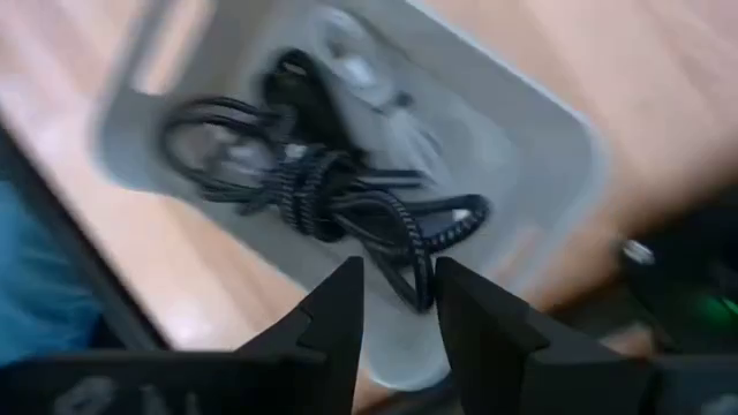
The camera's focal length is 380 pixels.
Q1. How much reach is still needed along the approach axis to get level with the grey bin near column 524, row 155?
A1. About 0.118 m, forward only.

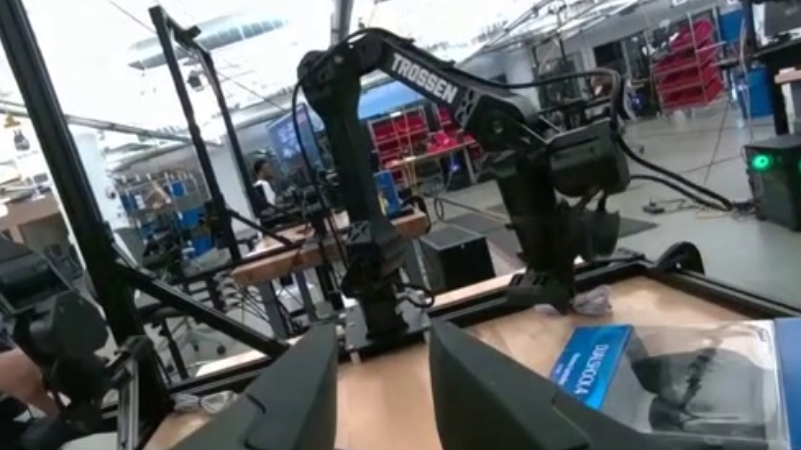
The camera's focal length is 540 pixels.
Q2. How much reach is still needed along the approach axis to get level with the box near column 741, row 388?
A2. About 0.211 m, forward only.

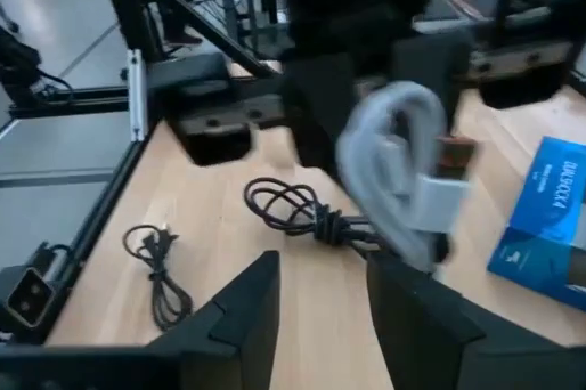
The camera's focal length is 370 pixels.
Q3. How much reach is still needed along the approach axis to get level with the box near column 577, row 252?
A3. About 0.176 m, forward only.

